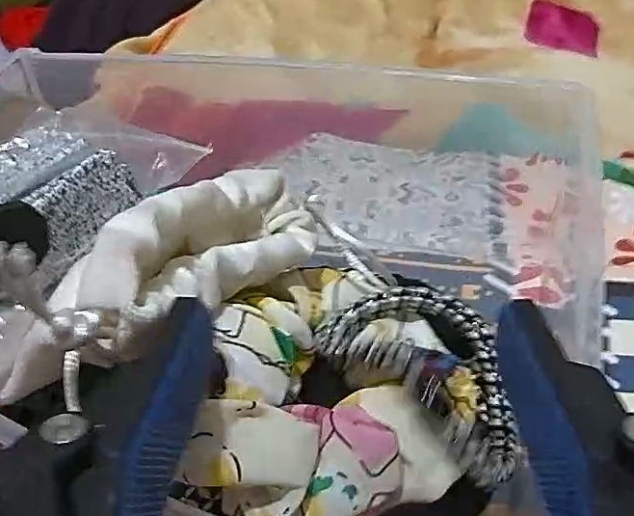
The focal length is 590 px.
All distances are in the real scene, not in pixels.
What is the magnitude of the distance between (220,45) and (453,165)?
514 mm

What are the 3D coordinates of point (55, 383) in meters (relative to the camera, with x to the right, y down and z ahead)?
(-0.060, 0.030, 0.126)

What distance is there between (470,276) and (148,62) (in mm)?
153

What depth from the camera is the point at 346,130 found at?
0.713 ft

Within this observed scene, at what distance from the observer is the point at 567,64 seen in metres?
0.516

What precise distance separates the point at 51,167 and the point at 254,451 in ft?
0.361

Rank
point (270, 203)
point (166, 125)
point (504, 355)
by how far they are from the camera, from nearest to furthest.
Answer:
point (504, 355)
point (270, 203)
point (166, 125)

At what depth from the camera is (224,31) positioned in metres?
0.670

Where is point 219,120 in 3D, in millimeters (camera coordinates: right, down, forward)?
(-39, -54, 231)

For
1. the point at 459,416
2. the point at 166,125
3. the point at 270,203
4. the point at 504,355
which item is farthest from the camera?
the point at 166,125

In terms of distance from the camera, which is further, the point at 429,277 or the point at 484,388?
the point at 429,277

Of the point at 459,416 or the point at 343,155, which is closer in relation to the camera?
the point at 459,416

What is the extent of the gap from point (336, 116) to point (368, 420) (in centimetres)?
12.5

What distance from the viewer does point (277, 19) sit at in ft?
2.220

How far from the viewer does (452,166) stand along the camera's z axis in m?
0.213

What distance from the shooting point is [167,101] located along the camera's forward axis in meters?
0.234

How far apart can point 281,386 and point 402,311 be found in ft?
0.152

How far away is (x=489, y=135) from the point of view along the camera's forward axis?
0.199 meters

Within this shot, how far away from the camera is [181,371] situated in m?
0.097

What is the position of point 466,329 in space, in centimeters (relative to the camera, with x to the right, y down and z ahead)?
(4.1, 2.1, 16.3)

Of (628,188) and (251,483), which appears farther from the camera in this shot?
(628,188)

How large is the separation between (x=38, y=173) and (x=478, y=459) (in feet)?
0.486

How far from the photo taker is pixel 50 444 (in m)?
0.075
